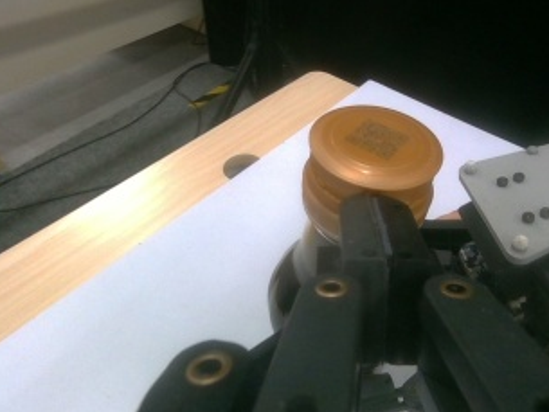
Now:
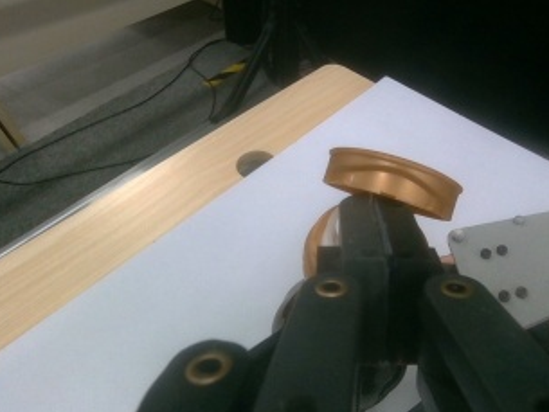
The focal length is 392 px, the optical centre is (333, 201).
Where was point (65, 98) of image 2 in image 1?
[47, 123]
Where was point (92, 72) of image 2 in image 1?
[75, 98]
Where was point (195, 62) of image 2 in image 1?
[179, 85]
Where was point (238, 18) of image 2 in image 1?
[221, 41]
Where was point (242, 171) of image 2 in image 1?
[228, 174]
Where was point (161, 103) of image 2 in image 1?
[145, 126]
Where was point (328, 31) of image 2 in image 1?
[310, 49]
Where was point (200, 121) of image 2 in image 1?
[186, 142]
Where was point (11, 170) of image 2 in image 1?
out of view
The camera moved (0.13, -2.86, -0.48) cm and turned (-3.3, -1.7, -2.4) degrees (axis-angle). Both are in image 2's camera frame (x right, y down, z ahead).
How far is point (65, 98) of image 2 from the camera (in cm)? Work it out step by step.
Same point in image 1: (47, 123)
Lens distortion: small
With the camera's turn undone = (47, 123) rotated by (3.3, 1.7, 2.4) degrees = (65, 89)
Parallax in y = 89 - 98 = -9 px, too small to triangulate
Depth by eye ~ 150.8 cm
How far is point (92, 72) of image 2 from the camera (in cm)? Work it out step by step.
Same point in image 1: (75, 98)
Lens distortion: small
With the camera's turn undone = (75, 98) rotated by (3.3, 1.7, 2.4) degrees = (92, 65)
Parallax in y = 65 - 72 = -7 px, too small to triangulate
Depth by eye ~ 161.8 cm
